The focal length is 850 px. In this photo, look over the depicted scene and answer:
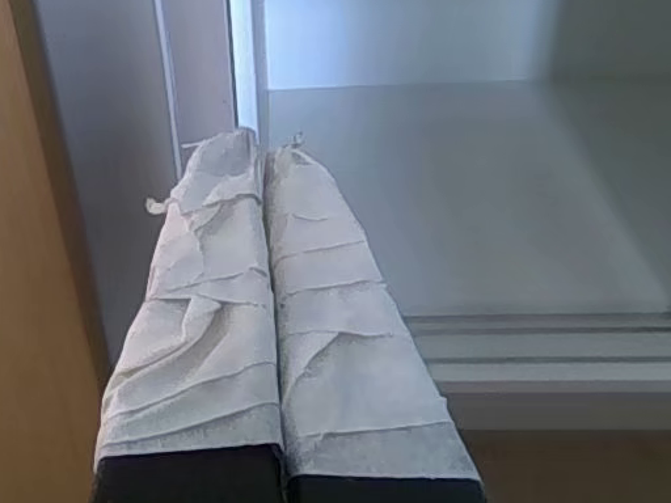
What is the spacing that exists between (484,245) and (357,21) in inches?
14.64

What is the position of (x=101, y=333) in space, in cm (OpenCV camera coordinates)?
(-17.5, 6.1, 62.1)

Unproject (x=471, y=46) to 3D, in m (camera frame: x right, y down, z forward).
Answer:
(0.180, -0.283, 1.206)

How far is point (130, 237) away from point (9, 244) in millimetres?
179

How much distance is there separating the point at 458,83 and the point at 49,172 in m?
0.829

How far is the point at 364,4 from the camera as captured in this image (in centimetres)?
115.8

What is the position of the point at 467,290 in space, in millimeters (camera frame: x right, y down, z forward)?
(135, 40, 959)

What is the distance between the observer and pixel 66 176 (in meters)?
0.537

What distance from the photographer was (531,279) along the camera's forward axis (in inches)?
38.22

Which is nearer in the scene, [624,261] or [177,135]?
[177,135]

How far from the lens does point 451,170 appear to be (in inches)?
43.23

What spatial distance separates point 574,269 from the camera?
3.229ft

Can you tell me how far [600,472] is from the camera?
86.9cm

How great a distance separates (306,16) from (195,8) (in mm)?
586

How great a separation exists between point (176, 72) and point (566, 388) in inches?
19.91

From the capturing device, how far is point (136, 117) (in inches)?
24.75

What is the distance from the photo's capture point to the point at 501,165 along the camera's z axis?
3.632 ft

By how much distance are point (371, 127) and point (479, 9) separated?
21.1 cm

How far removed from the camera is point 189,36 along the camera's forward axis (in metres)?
0.606
